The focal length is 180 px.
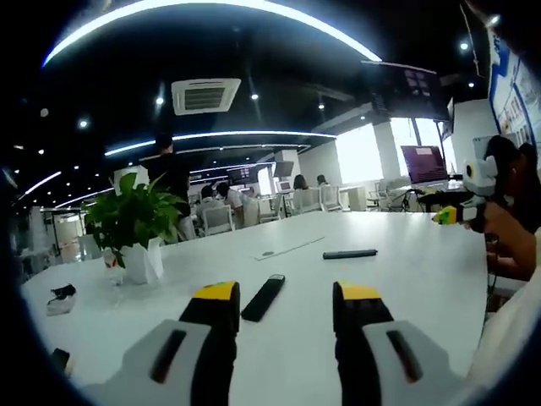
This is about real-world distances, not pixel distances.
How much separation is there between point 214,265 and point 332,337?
1.480ft

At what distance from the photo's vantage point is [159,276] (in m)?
0.439

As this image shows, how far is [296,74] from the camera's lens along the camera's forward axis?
7.980 feet

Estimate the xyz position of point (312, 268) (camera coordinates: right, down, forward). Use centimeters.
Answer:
(7.5, 15.6, 41.9)

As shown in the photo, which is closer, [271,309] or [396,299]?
[396,299]

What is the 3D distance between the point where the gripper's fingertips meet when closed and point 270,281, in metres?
0.264

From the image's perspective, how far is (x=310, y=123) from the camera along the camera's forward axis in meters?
4.781

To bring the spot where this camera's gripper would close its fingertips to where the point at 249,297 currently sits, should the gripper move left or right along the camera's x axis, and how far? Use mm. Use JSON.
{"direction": "left", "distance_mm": 64}

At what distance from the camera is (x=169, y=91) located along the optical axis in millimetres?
1973

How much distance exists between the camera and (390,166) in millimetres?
4024

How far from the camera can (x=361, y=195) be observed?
4.453m

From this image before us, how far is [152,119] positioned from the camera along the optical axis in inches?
98.48

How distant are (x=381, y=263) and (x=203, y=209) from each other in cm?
252.6

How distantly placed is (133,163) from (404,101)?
5786 mm

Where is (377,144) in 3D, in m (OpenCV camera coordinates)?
(2.657, -1.715, 4.248)

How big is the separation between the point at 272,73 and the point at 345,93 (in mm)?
1774

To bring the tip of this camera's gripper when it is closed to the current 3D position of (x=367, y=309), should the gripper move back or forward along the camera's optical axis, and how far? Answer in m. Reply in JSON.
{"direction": "back", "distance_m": 0.055}

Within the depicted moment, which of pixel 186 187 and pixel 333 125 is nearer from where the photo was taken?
pixel 186 187

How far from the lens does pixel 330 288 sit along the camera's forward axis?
0.312 metres

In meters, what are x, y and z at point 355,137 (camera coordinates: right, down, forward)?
(2.221, -2.068, 4.795)

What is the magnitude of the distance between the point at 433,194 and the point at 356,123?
5150mm

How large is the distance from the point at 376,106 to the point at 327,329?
0.984 metres

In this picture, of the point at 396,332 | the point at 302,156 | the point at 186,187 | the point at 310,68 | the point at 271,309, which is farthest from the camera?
the point at 302,156

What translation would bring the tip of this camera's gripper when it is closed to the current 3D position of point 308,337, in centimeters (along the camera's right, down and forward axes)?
(3.8, 13.2, 7.1)

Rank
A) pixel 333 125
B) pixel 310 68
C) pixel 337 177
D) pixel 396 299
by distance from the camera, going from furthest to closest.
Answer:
pixel 337 177
pixel 333 125
pixel 310 68
pixel 396 299

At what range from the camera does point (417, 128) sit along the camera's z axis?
792mm

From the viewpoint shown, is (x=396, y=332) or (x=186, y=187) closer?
(x=396, y=332)
